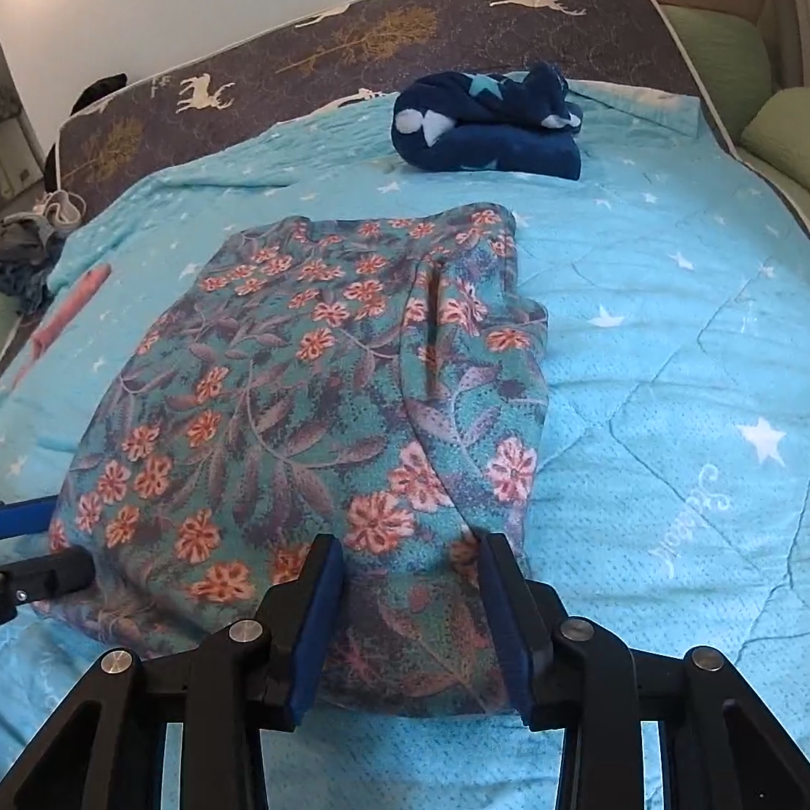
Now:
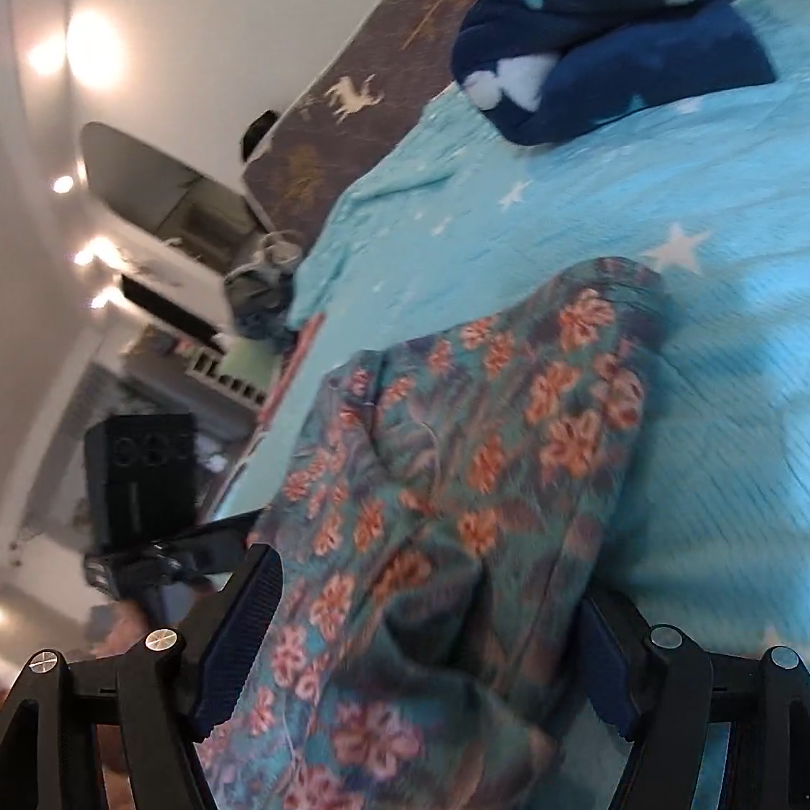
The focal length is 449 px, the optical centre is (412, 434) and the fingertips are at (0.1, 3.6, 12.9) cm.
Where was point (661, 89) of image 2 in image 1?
[511, 163]
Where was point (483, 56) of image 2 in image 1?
[423, 103]
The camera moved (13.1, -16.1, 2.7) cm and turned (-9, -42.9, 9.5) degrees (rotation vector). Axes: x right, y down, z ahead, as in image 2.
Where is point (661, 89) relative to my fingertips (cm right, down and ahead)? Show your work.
Same point in image 1: (511, 163)
Lens distortion: large, but it has little effect on this depth
Without the rotation = (511, 163) rotated by (9, 42.9, -9.5) degrees = (1013, -264)
Shift in y = -264 − 89 = -353 px
Pixels from centre = -264 − 434 = -698 px
Depth = (focal length × move down − pixels from centre × move ahead) ÷ shift = (449 × (-16.1) − (-698) × 2.7) ÷ (-353) = (-7228.9 − (-1884.6)) ÷ (-353) = -5344.3 ÷ (-353) = 15.1 cm
Right of the camera ≈ 12.8 cm
Down from the camera ≈ -17.7 cm
From the fingertips = (right, down, depth) − fingertips = (12.8, -17.7, 15.1) − (0.1, 3.6, 12.9) = (12.7, -21.3, 2.2) cm
Between the fingers? no
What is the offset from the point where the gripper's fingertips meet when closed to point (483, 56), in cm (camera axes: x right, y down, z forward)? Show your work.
Same point in image 1: (423, 103)
Lens distortion: too large to triangulate
Estimated depth ≈ 19.1 cm
Right of the camera ≈ 4.2 cm
Down from the camera ≈ -22.3 cm
From the fingertips = (right, down, depth) − fingertips = (4.2, -22.3, 19.1) − (0.1, 3.6, 12.9) = (4.1, -25.9, 6.2) cm
Between the fingers? no
